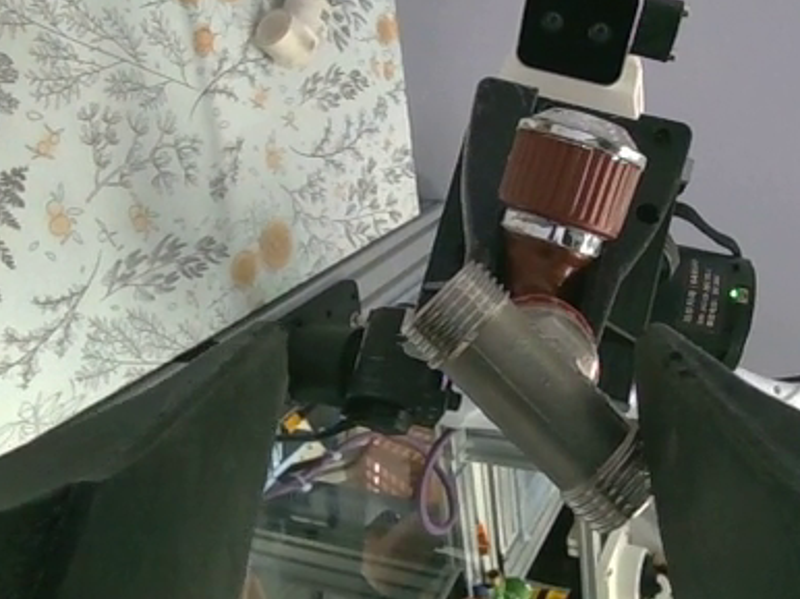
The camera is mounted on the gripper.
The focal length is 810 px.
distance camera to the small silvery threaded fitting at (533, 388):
0.14 m.
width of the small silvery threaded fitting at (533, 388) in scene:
0.02 m.
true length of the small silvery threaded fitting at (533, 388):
0.05 m.
